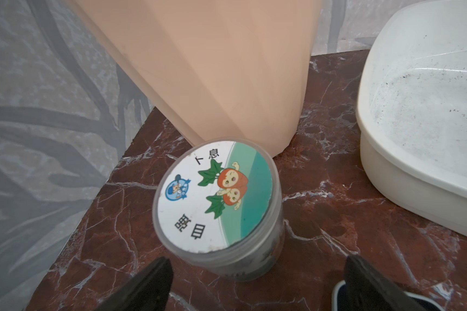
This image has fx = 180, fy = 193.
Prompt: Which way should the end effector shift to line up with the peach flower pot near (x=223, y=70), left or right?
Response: Left, that's it.

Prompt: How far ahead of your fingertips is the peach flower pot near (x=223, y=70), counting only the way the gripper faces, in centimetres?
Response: Around 6.7 cm to go.

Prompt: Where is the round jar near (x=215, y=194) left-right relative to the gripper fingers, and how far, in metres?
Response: 0.026 m to the left.

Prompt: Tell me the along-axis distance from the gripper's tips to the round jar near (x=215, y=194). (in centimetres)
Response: 3.1 cm forward.

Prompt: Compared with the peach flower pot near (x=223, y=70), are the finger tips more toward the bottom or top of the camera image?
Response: The finger tips are nearer the bottom of the camera image than the peach flower pot near (x=223, y=70).

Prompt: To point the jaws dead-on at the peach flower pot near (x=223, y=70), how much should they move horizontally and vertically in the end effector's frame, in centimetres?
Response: Move 2.2 cm to the left and 8.4 cm up.

